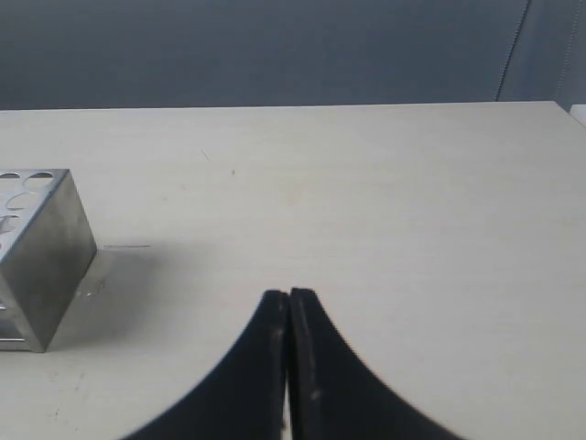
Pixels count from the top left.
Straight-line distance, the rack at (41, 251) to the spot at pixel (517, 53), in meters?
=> Around 0.825 m, point to point.
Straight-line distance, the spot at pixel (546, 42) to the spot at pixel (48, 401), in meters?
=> Around 0.849 m, point to point.
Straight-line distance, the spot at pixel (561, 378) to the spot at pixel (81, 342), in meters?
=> Around 0.329 m, point to point.
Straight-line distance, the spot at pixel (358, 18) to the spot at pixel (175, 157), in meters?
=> Around 0.454 m, point to point.
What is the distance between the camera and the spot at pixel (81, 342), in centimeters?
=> Estimated at 32.7 cm.
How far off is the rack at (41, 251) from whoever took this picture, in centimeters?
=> 31.7 cm, roughly.
